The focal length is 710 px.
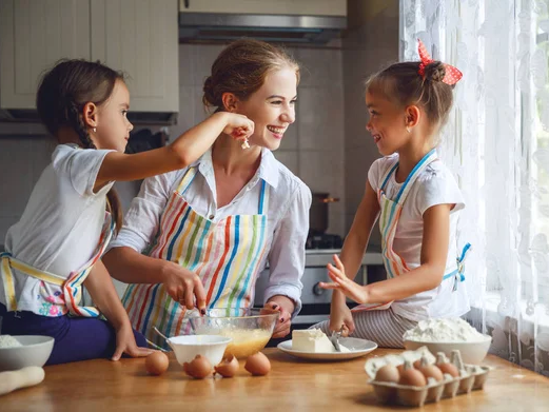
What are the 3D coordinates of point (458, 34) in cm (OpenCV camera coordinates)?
(51, -47, 195)

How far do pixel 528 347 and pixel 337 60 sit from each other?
7.10 feet

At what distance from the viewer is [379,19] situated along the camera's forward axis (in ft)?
9.63

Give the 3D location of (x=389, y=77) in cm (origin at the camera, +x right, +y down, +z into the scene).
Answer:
(28, -31, 171)

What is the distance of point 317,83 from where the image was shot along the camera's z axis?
3464mm

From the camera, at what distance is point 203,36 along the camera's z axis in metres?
3.18

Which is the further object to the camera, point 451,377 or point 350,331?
point 350,331

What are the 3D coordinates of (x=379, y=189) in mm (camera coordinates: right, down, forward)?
(261, -42, 1752)

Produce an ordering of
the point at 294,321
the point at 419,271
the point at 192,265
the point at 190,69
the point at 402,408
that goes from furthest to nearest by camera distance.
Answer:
the point at 190,69
the point at 294,321
the point at 192,265
the point at 419,271
the point at 402,408

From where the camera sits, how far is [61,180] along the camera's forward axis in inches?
57.5

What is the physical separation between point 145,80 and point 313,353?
6.12 feet

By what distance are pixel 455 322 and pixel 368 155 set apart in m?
1.83

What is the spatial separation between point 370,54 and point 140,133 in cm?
106

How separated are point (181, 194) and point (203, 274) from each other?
0.21m

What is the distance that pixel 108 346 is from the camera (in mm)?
1514

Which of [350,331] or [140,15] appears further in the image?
[140,15]

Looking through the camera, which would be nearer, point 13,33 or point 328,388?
point 328,388

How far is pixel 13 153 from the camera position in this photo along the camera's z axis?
3.21m

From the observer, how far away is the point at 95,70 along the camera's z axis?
1.73 m

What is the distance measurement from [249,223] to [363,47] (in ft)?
5.24

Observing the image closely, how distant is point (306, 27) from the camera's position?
3024mm

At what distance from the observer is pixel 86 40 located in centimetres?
295

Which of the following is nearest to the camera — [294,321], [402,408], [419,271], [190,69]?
[402,408]
